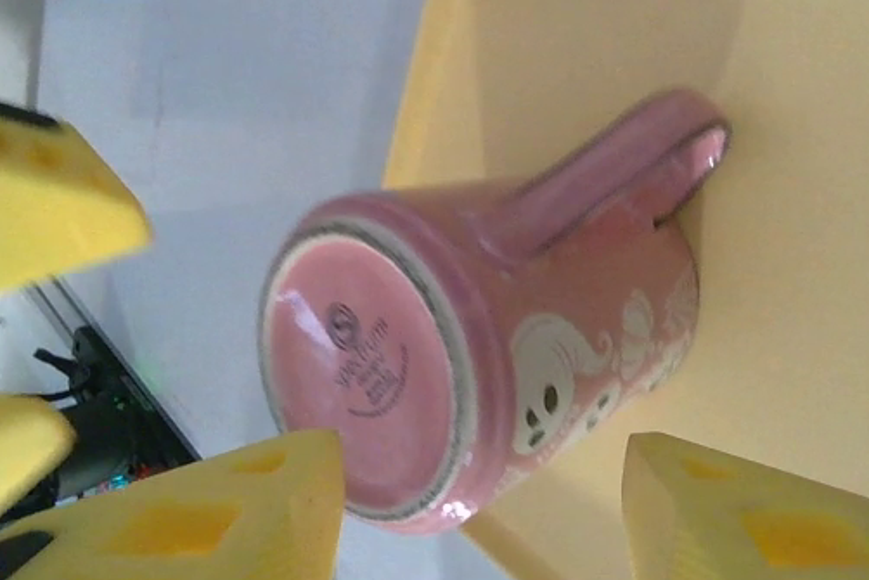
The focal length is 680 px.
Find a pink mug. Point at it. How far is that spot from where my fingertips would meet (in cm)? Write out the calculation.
Where the fingertips would meet: pixel (484, 461), depth ≈ 9.4 cm
Pink mug: pixel (464, 326), depth ≈ 14.5 cm
Ahead = object depth - fingertip depth = 14.5 - 9.4 = 5.1 cm
Right of the fingertips ≈ -0.3 cm
Down from the fingertips ≈ -1.1 cm
Total distance = √(ahead² + right² + down²) = √(5.1² + (-0.3)² + (-1.1)²) = 5.2 cm
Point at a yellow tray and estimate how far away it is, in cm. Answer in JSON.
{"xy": [845, 0], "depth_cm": 19.3}
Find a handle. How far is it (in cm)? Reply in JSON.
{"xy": [625, 182], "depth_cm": 17.0}
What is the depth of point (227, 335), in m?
0.423
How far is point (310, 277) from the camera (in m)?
0.173
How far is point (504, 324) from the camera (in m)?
0.150
